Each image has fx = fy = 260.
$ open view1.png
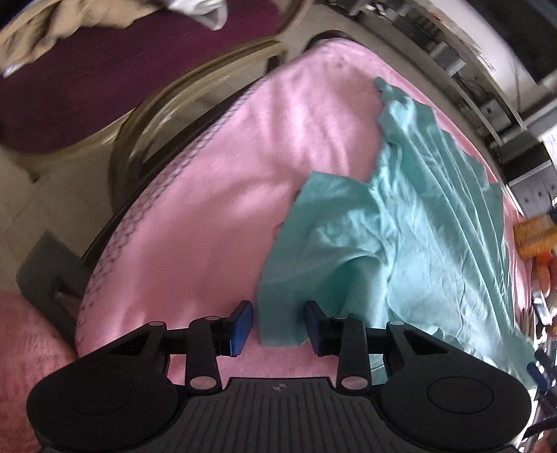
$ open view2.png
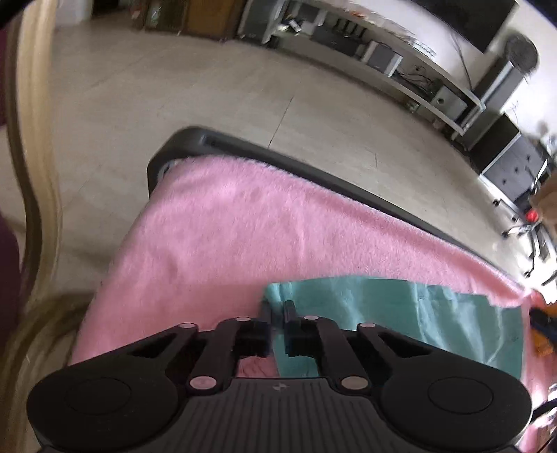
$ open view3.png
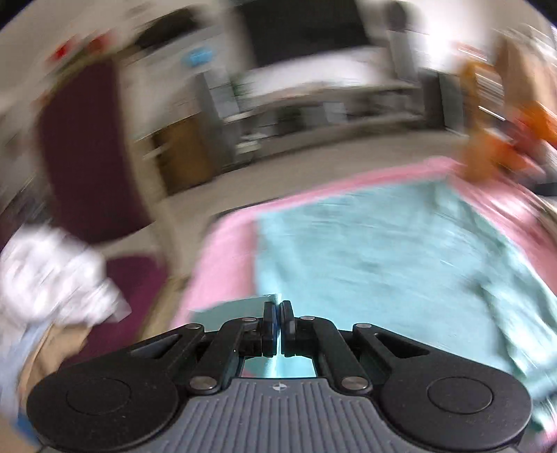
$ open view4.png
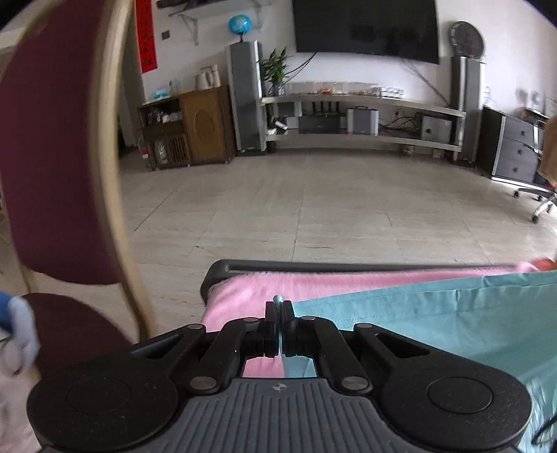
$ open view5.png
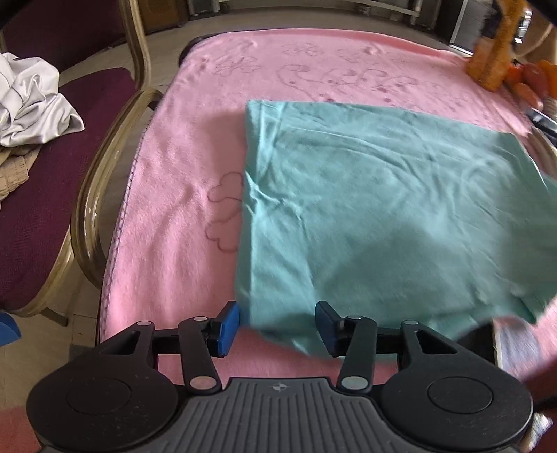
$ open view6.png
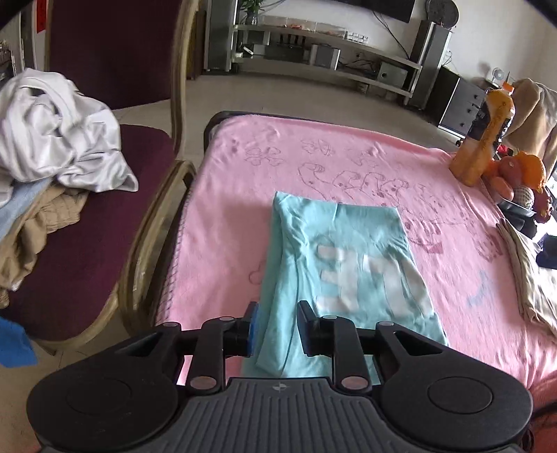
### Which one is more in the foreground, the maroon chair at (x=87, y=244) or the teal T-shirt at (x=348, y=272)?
the maroon chair

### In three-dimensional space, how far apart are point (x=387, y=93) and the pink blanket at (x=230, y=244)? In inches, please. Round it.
about 97 inches

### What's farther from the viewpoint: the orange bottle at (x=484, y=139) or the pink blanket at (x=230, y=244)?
the orange bottle

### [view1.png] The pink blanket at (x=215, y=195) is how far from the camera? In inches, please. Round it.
about 7 inches

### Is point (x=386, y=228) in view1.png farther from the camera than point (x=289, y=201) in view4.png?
nope

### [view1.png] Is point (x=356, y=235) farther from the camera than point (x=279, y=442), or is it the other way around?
point (x=356, y=235)

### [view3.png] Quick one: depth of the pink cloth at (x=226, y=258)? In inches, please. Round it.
about 18 inches

